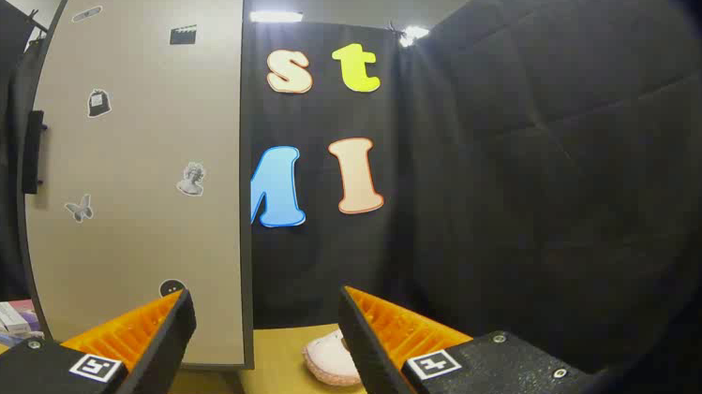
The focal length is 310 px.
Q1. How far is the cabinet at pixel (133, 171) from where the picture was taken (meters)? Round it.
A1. 0.34

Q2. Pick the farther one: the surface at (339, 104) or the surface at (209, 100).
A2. surface at (339, 104)

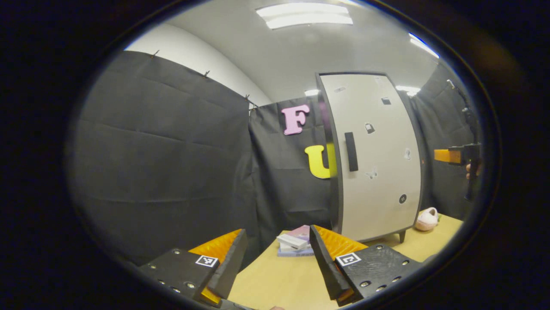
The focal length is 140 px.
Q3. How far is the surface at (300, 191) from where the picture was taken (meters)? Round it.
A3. 1.12

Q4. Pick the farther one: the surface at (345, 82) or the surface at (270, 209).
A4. surface at (270, 209)

